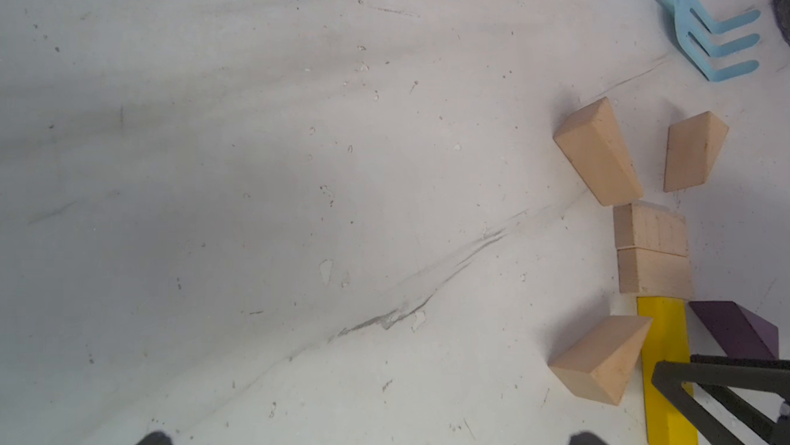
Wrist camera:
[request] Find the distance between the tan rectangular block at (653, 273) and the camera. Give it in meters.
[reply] 0.273 meters.
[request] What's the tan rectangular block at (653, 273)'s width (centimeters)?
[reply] 2.9 centimeters.
